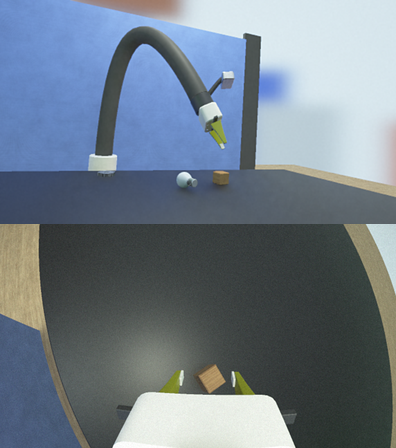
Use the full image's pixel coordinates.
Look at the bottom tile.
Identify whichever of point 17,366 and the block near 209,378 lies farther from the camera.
Point 17,366
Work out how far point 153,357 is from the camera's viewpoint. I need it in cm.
25 centimeters
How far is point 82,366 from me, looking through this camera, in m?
0.22 meters
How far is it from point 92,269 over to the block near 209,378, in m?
0.23 meters
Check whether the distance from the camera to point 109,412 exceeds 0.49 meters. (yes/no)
No
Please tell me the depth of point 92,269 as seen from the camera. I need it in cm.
24 centimeters
